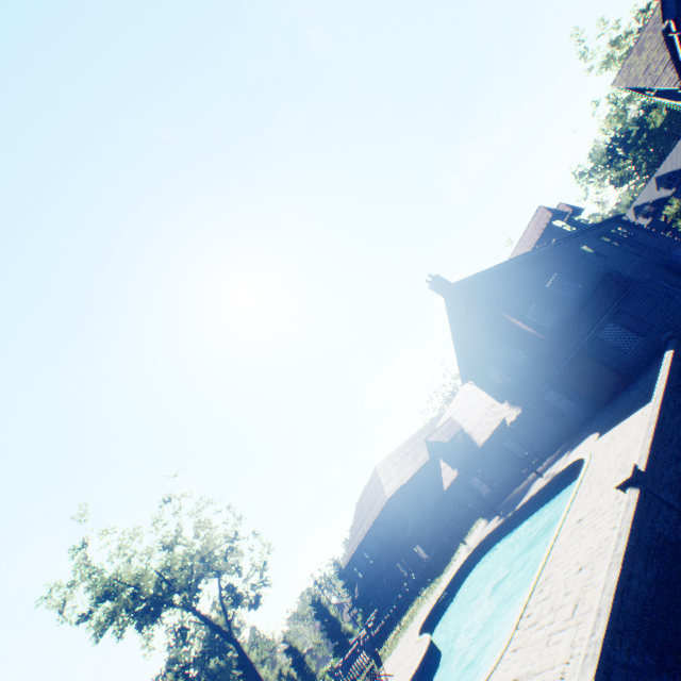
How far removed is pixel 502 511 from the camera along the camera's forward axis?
72.8 feet

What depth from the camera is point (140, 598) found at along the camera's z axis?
30.5m

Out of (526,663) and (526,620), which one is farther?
(526,620)

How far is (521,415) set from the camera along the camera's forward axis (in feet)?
73.3

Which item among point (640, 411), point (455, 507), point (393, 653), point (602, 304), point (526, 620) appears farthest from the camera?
point (455, 507)

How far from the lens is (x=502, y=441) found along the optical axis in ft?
78.5

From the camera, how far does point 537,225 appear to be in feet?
79.6

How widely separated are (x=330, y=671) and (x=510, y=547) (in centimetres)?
5819

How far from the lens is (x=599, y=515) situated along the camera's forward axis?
29.8 feet

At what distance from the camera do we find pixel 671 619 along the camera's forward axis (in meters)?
4.56

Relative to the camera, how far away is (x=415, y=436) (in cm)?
4784

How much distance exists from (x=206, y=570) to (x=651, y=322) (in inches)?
1744

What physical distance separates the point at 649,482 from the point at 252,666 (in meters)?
35.6

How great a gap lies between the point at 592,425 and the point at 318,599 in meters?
47.8

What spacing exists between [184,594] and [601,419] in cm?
3414

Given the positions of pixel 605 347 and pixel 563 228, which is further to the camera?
pixel 563 228

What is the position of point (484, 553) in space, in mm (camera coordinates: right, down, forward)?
(8985, 13295, 21219)

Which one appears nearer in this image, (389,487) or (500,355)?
(500,355)

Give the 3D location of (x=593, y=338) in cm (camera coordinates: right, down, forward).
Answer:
(1350, -9, 1819)

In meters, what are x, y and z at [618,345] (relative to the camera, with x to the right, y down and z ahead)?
(14.52, 0.25, 17.77)

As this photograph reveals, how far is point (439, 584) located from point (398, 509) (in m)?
12.2

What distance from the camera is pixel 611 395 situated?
58.7 feet

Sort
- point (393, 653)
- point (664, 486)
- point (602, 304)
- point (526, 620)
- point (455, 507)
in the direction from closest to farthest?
point (664, 486) → point (526, 620) → point (602, 304) → point (393, 653) → point (455, 507)
